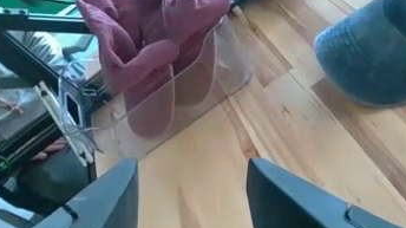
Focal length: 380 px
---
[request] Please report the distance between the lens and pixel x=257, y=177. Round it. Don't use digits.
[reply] ten centimetres
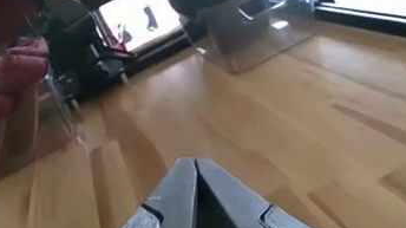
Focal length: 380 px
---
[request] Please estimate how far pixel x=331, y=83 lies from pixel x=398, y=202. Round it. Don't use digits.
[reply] twenty centimetres
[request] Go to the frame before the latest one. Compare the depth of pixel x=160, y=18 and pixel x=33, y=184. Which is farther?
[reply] pixel x=33, y=184
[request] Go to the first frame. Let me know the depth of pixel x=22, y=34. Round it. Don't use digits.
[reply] fifty-six centimetres
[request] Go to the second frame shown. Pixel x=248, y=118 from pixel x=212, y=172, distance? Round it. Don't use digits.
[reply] thirty-six centimetres
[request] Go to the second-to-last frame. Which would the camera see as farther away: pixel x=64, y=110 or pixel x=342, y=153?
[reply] pixel x=64, y=110
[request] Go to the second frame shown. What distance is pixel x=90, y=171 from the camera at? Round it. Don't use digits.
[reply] forty-eight centimetres
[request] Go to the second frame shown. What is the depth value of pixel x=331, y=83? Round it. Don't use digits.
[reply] forty-five centimetres
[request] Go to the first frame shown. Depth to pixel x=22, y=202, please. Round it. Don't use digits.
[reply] one hundred twenty-six centimetres
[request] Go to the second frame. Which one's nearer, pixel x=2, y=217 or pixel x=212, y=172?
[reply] pixel x=212, y=172
